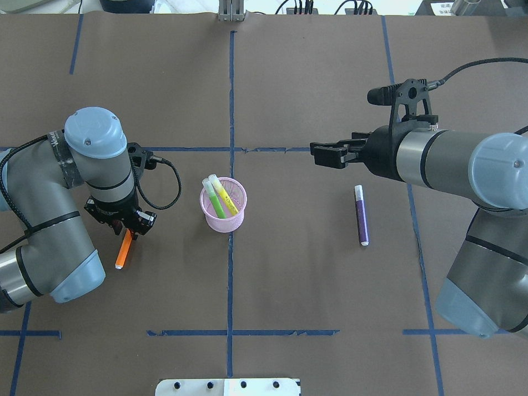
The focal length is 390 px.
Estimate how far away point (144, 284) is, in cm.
79.0
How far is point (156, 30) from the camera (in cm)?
102.2
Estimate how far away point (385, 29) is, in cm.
102.4
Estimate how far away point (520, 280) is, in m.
0.463
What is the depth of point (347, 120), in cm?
93.0
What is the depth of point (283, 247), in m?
0.818
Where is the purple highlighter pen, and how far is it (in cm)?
(362, 218), 83.4 cm
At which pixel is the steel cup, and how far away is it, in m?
(463, 5), 1.075 m
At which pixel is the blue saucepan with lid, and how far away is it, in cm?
(112, 4), 110.7 cm
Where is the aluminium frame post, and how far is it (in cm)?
(231, 9), 99.2 cm
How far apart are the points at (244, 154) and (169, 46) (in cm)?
36.1
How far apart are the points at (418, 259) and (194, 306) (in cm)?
47.5
